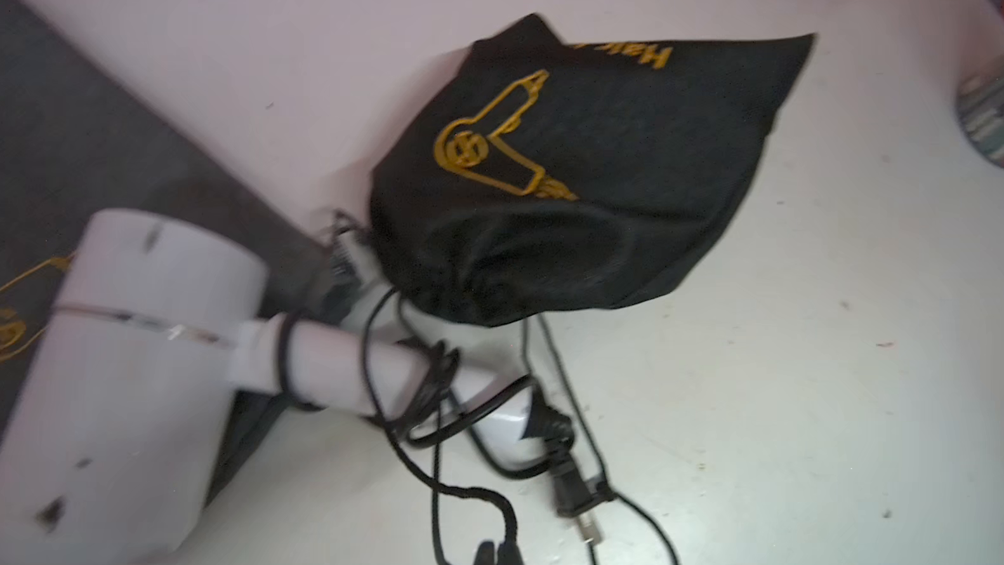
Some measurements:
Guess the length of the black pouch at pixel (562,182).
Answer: 183 millimetres
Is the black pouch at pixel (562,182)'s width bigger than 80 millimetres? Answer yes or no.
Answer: yes
